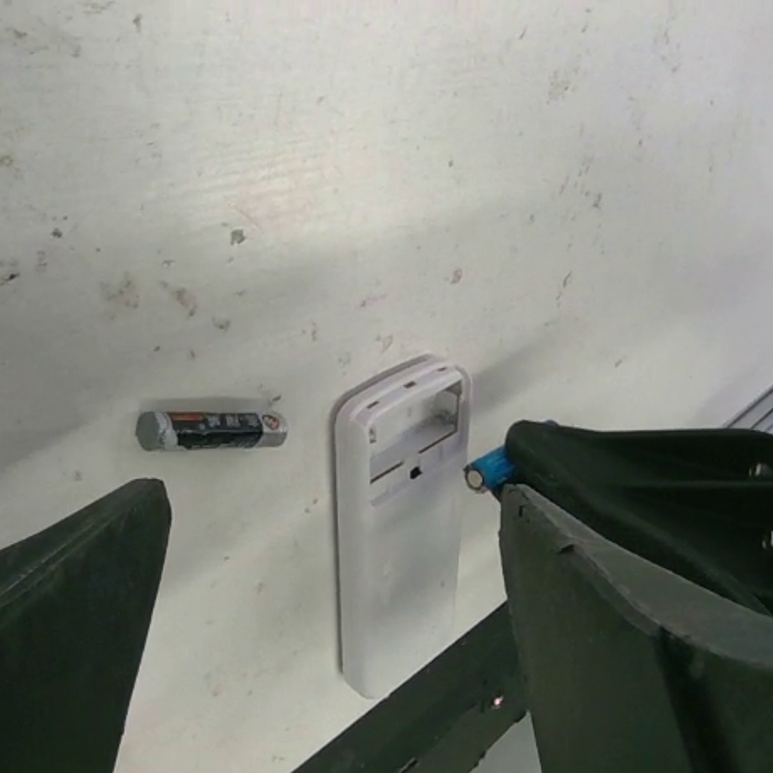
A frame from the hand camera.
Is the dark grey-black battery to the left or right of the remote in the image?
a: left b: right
a

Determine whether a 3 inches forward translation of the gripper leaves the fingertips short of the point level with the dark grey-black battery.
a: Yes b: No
b

